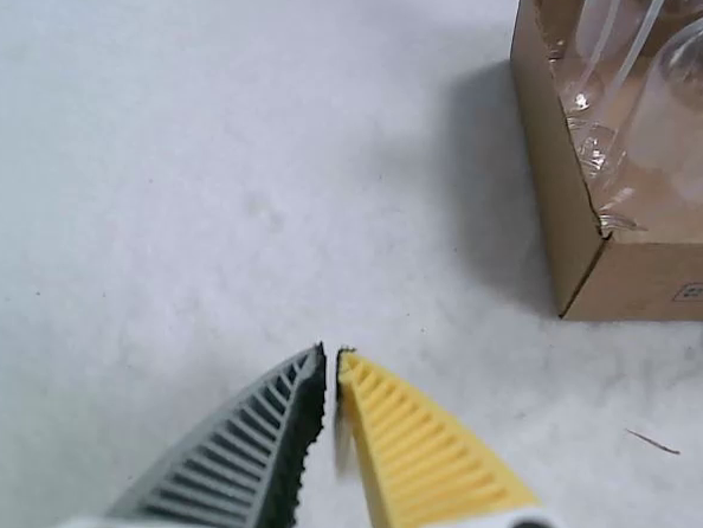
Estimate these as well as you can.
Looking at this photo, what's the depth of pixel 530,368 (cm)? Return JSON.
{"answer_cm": 18}
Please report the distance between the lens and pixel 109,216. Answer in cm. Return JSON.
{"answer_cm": 24}
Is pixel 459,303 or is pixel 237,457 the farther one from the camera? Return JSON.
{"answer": "pixel 459,303"}
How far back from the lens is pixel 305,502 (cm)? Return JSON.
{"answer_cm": 17}
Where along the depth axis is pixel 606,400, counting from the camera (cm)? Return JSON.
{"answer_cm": 18}
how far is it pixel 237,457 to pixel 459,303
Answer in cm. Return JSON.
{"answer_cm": 13}
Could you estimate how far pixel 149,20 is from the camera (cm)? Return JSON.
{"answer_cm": 32}
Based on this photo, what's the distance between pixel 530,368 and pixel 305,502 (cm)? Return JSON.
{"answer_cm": 9}
